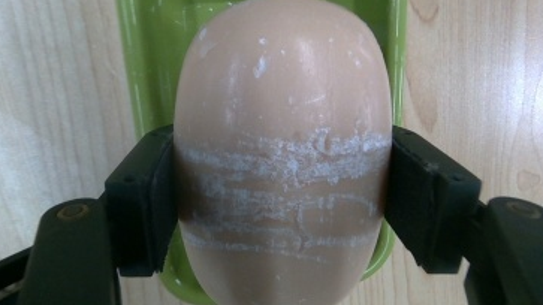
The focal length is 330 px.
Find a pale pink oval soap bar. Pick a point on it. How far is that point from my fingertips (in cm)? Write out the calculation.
Where the fingertips would meet: pixel (285, 156), depth ≈ 11.2 cm
Pale pink oval soap bar: pixel (283, 123), depth ≈ 6.4 cm
Ahead = object depth - fingertip depth = 6.4 - 11.2 = -4.8 cm
Right of the fingertips ≈ -0.4 cm
Down from the fingertips ≈ -0.9 cm
Distance = √(ahead² + right² + down²) = √((-4.8)² + (-0.4)² + (-0.9)²) = 4.9 cm
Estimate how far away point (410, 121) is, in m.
0.154
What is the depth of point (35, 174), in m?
0.135
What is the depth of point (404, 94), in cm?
15.1
